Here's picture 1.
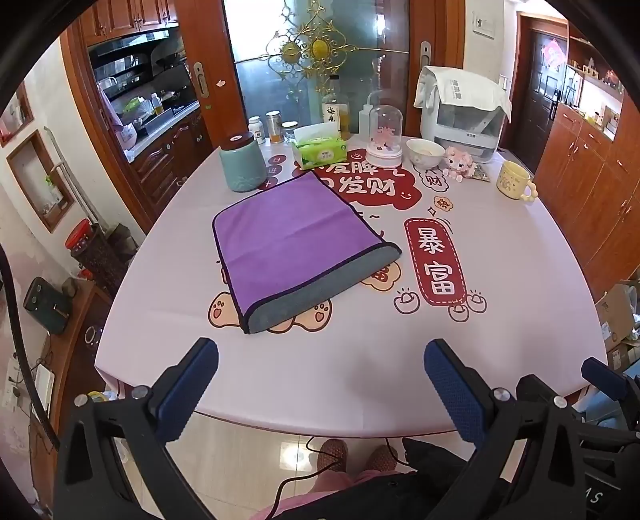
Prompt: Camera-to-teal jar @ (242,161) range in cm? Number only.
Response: 53

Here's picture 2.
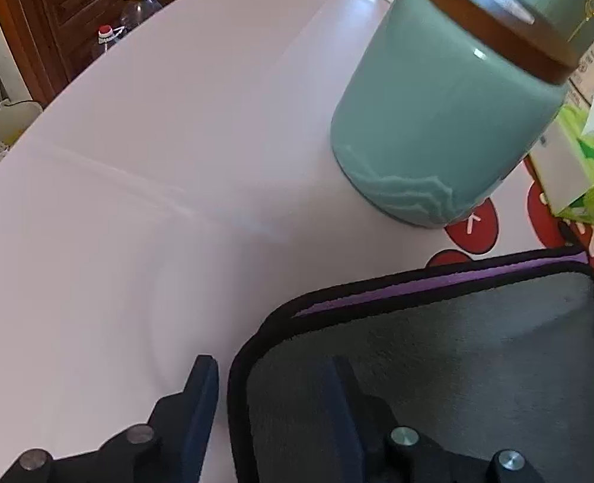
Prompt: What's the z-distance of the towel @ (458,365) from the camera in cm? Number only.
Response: 18

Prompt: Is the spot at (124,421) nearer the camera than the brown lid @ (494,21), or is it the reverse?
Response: brown lid @ (494,21)

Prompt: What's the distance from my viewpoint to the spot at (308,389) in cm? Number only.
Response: 16

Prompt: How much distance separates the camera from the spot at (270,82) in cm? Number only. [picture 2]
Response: 26

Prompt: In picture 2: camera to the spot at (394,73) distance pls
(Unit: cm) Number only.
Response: 15

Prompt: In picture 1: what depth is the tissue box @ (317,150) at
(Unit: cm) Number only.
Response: 60

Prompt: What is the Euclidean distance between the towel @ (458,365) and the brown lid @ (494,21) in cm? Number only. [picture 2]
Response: 17

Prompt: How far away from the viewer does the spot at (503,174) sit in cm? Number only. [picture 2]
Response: 17

